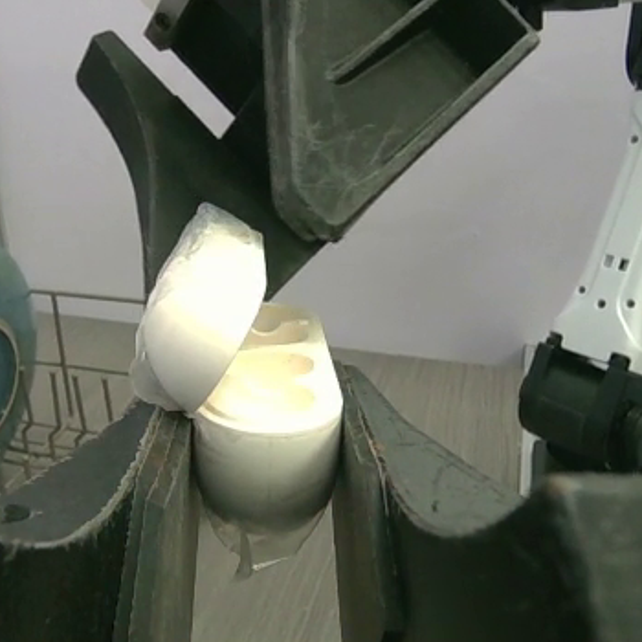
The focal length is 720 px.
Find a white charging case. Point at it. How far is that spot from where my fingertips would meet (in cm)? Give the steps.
Where the fingertips would meet: pixel (266, 378), depth ≈ 14.9 cm
White charging case: pixel (246, 364), depth ≈ 12.3 cm
Ahead = object depth - fingertip depth = 12.3 - 14.9 = -2.6 cm
Right of the fingertips ≈ -0.3 cm
Down from the fingertips ≈ -0.6 cm
Distance = sqrt(ahead^2 + right^2 + down^2) = sqrt((-2.6)^2 + (-0.3)^2 + (-0.6)^2) = 2.7 cm
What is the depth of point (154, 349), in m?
0.11
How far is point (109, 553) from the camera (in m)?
0.07
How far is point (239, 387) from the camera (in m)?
0.12
